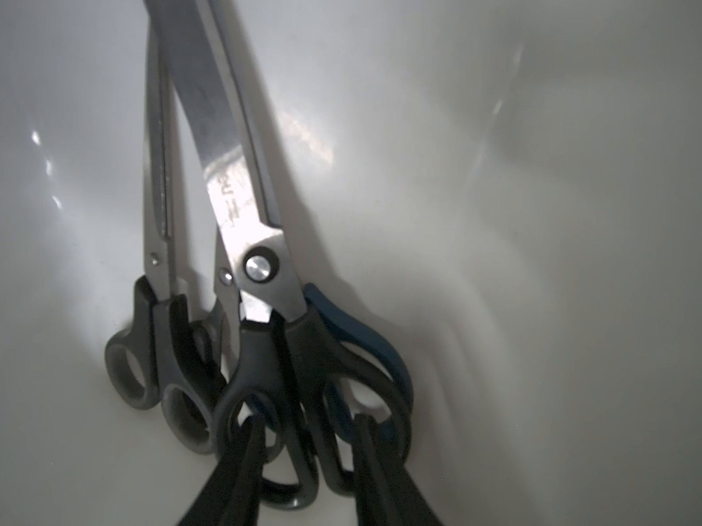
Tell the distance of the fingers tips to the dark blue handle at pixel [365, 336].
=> 0.034 meters, roughly.
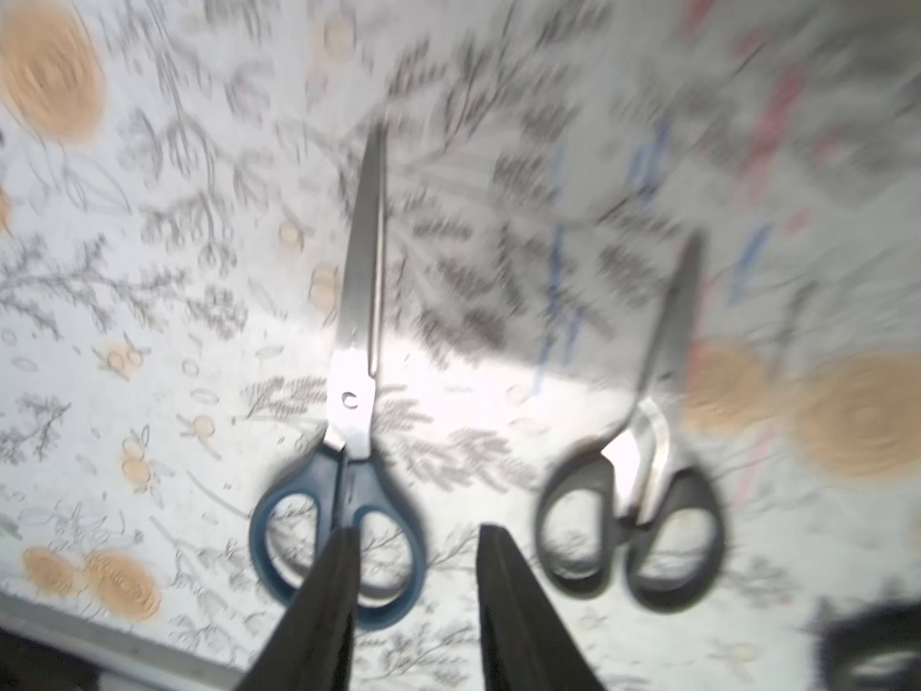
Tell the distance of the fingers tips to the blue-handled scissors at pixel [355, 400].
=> 0.064 meters, roughly.
